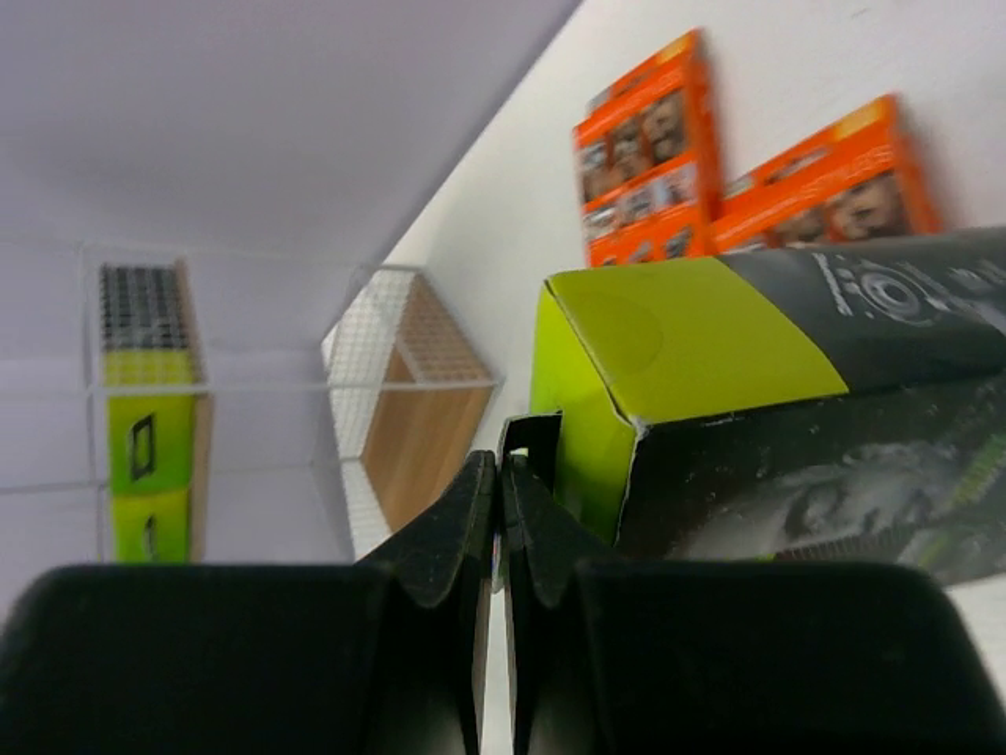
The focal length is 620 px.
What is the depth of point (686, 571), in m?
0.033
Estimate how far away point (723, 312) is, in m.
0.127
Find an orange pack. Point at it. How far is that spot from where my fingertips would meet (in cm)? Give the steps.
Where the fingertips would meet: pixel (487, 453), depth ~ 14.9 cm
Orange pack: pixel (851, 184), depth ~ 27.6 cm
Ahead = object depth - fingertip depth = 27.6 - 14.9 = 12.7 cm
Right of the fingertips ~ 16.1 cm
Down from the fingertips ~ -10.5 cm
Distance = sqrt(ahead**2 + right**2 + down**2) = sqrt(12.7**2 + 16.1**2 + (-10.5)**2) = 23.0 cm
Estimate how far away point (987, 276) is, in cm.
14.3
